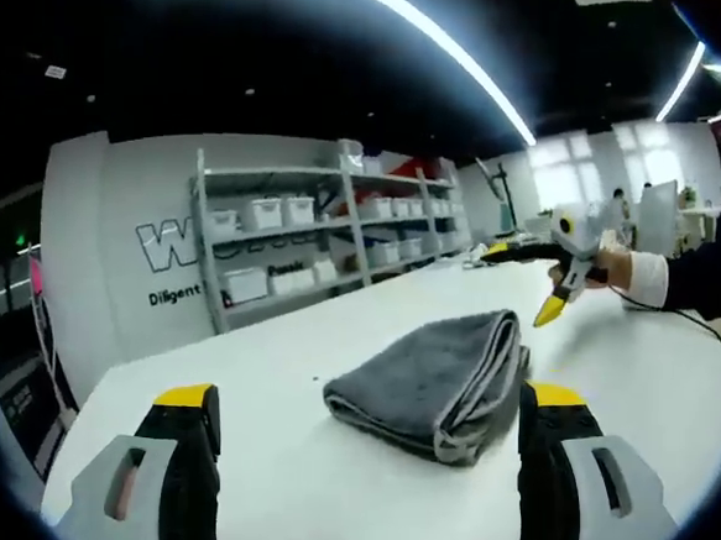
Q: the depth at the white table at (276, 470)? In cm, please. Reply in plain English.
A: The white table at (276, 470) appears at a camera distance of 18.0 cm.
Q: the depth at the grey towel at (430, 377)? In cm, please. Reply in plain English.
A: The grey towel at (430, 377) appears at a camera distance of 23.3 cm.
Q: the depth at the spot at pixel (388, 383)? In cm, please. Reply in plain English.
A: The spot at pixel (388, 383) appears at a camera distance of 24.0 cm.
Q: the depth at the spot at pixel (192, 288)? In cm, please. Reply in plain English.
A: The spot at pixel (192, 288) appears at a camera distance of 208.0 cm.
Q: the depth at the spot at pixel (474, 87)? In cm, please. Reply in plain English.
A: The spot at pixel (474, 87) appears at a camera distance of 270.0 cm.
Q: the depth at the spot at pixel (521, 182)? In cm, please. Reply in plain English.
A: The spot at pixel (521, 182) appears at a camera distance of 491.6 cm.
